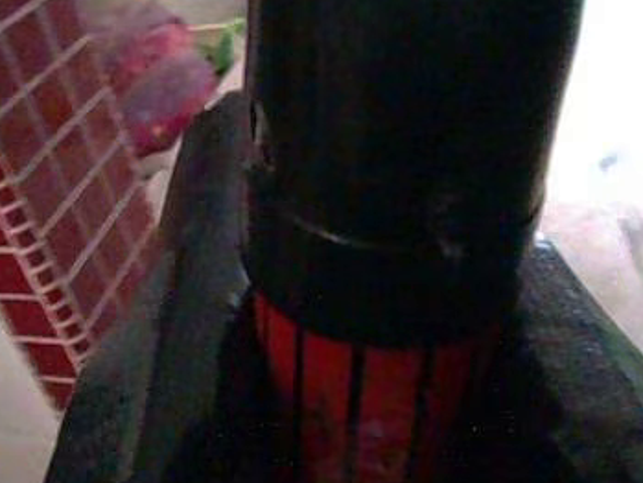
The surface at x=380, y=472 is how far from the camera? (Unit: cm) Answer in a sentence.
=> The distance between the camera and the surface at x=380, y=472 comes out to 6.8 centimeters.
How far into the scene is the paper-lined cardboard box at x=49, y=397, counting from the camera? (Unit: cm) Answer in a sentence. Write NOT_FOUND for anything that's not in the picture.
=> NOT_FOUND
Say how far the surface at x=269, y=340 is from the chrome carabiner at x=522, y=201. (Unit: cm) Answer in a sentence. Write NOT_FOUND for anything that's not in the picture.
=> NOT_FOUND
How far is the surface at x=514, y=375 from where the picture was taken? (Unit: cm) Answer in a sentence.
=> Along the camera's viewing axis, the surface at x=514, y=375 is 6.4 centimeters out.
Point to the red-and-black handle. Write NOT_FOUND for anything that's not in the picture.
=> x=367, y=340
